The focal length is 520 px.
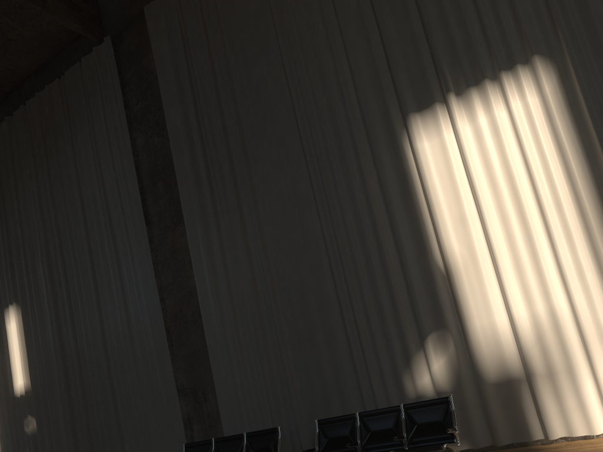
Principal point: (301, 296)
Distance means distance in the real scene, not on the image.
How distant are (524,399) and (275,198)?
4497 mm

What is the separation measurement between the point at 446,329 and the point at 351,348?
1.35 m

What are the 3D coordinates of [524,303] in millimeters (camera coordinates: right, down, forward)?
(2648, 89, 6148)

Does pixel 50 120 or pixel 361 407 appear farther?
pixel 50 120

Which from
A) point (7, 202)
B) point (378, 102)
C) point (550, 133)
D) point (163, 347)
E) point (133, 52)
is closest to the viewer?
point (550, 133)

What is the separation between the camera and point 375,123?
7134mm

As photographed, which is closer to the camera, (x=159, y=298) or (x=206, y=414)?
(x=206, y=414)

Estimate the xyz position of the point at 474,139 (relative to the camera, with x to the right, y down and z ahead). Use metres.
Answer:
(2.18, -1.97, 6.49)

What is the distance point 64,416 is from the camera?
414 inches

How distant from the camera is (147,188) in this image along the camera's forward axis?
9687 millimetres

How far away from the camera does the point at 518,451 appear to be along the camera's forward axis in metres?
6.08

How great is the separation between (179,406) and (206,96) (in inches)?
210

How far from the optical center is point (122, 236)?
9.78 meters

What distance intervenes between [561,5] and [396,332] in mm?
4344

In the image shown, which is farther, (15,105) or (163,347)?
(15,105)

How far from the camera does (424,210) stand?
6.81 meters

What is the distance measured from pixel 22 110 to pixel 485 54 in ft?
32.8

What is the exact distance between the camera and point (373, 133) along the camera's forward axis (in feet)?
23.4

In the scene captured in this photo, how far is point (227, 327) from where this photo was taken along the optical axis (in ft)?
27.8

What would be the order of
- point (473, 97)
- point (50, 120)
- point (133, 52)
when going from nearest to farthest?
point (473, 97), point (133, 52), point (50, 120)

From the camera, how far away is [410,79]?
22.7ft

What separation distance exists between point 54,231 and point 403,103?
306 inches

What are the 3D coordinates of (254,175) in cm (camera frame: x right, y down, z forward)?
(-75, -192, 824)
